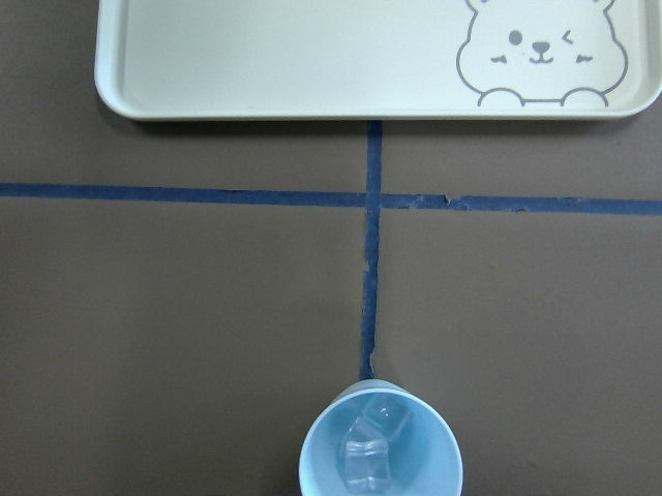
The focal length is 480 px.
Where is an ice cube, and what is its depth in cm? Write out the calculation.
Position in the image: (364, 446)
Opposite edges: (342, 456), (388, 453)
Span in pixels = √((388 - 342)² + (456 - 453)²) = 46 px
Real span ≈ 2.8 cm
Depth = focal length × real span / span in pixels = 480 × 2.8 / 46 = 29.2 cm
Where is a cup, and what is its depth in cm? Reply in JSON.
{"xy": [426, 460], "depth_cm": 26.6}
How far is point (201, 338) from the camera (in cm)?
31.9
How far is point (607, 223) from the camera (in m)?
0.31
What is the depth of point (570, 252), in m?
0.31
